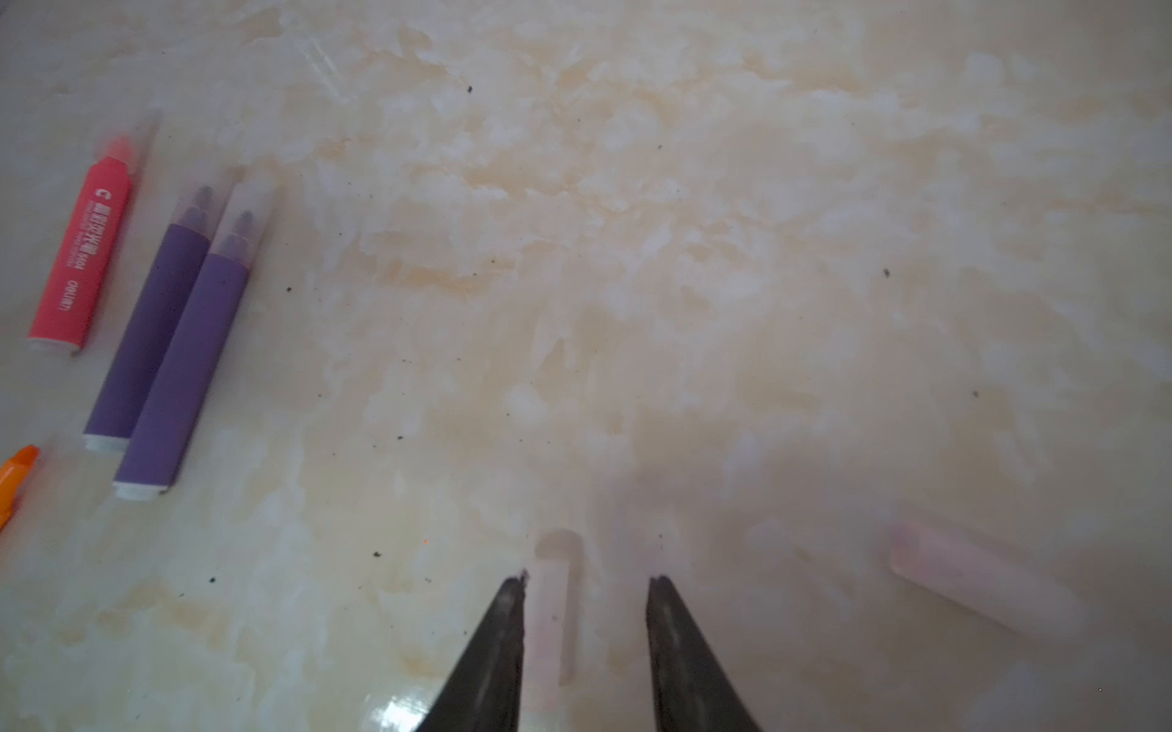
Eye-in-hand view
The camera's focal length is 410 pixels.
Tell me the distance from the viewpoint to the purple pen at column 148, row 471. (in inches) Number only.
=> 6.2
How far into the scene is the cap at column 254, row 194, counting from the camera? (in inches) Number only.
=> 8.0
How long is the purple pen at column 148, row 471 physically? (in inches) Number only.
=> 5.6
